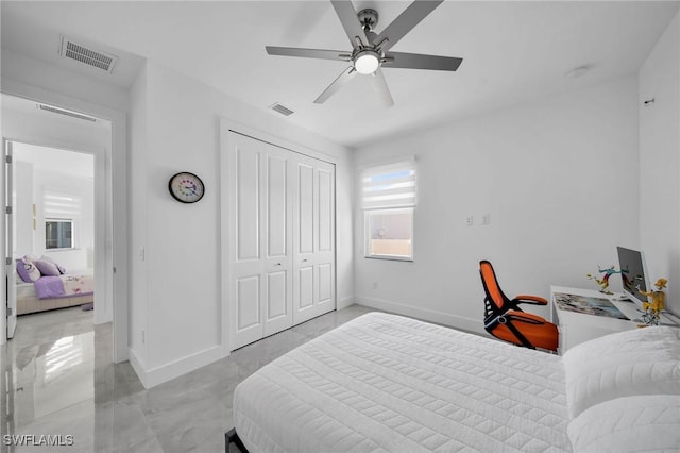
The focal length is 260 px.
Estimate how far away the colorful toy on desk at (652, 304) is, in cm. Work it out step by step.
Edge pixels: (659, 278), (653, 325)
Physical span ~ 30.5 cm
Span in the image = sqrt((659 - 653)**2 + (325 - 278)**2) = 47 px
Distance from the camera = focal length * physical span / span in the image = 260 * 30.5 / 47 = 168.7 cm
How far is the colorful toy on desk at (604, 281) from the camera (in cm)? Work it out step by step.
Edge pixels: (586, 274), (619, 274)
Physical span ~ 30.3 cm
Span in the image = 619 - 586 = 33 px
Distance from the camera = focal length * physical span / span in the image = 260 * 30.3 / 33 = 238.7 cm
